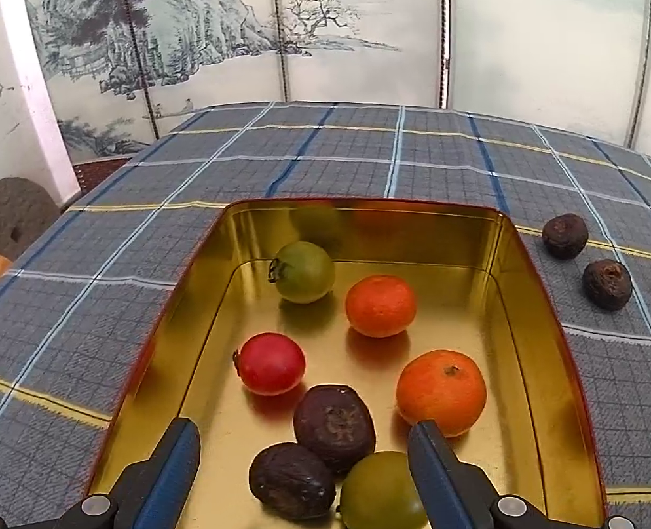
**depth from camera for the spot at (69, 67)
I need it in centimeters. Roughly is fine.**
I'd say 116 centimeters.

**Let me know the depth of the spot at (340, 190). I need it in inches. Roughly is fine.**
Around 14 inches.

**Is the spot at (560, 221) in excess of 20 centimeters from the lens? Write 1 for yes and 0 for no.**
1

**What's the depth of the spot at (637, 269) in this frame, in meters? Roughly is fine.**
Somewhere near 0.26 meters.

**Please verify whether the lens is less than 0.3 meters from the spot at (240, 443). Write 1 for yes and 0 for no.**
1

